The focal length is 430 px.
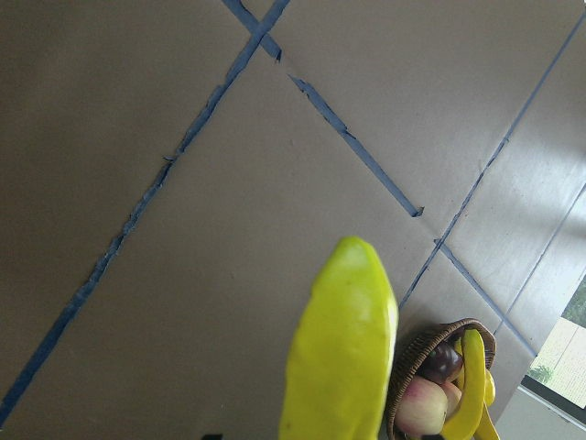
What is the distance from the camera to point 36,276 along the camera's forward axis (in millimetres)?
268

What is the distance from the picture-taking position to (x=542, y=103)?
24.57 inches

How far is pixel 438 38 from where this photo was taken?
42.7 cm

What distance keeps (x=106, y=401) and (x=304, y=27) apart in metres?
0.329

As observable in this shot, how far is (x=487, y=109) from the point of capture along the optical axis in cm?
53.4

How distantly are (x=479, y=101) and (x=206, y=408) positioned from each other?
46.1 cm

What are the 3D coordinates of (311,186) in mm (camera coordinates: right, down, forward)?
(17, -33, 391)

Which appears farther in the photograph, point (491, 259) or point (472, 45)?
point (491, 259)

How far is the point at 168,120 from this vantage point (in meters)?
0.285

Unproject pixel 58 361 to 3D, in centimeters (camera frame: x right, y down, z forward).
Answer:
(-16.4, 9.7, 29.7)

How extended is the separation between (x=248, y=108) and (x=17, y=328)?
21.5 cm

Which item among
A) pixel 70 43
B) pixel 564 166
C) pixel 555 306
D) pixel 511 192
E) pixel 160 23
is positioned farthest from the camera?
pixel 555 306

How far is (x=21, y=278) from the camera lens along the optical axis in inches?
10.34

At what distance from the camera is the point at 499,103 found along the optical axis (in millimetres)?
548

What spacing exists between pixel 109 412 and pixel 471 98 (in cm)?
49.3

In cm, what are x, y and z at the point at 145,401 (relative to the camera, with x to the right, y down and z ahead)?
(-12.5, 15.1, 35.7)

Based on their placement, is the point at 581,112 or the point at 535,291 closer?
the point at 581,112

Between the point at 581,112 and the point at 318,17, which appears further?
the point at 581,112

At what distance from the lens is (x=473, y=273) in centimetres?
68.7

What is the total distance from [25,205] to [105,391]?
0.534ft

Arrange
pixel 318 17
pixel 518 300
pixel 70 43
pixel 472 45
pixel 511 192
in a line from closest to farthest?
pixel 70 43, pixel 318 17, pixel 472 45, pixel 511 192, pixel 518 300

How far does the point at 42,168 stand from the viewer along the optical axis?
248 millimetres

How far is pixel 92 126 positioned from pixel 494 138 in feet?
1.662
